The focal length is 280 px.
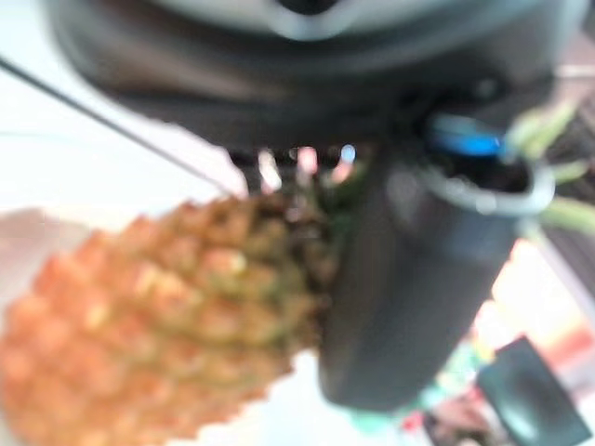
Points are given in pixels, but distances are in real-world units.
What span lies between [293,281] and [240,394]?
34 mm

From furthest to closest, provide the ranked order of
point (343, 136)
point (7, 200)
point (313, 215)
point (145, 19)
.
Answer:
point (7, 200) → point (313, 215) → point (343, 136) → point (145, 19)

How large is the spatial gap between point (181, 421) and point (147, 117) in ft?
0.250

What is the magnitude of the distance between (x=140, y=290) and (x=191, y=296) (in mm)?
12

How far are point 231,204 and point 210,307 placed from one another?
30 mm

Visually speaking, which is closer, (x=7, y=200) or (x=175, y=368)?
(x=175, y=368)

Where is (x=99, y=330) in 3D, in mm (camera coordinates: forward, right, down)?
(67, -50, 23)

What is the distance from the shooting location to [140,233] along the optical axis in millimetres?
76

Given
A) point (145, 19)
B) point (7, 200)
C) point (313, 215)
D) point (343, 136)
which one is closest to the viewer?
point (145, 19)

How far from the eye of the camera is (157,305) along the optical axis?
0.067 m

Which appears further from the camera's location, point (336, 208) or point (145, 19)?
point (336, 208)

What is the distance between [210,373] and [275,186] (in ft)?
0.201

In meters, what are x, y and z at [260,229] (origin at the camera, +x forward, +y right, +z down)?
(0.079, -0.014, -0.001)

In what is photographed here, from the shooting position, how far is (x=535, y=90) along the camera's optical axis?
0.056 meters

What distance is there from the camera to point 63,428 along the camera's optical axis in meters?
0.066

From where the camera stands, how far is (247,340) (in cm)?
7.3

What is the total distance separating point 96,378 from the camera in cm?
6.6

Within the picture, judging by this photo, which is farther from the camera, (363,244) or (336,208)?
(336,208)

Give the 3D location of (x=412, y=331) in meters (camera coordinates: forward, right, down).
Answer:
(0.063, 0.023, 0.022)

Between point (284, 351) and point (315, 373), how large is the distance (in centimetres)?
1.5

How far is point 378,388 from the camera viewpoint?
74mm

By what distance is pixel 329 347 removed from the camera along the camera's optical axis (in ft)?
0.250

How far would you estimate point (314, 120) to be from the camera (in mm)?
60
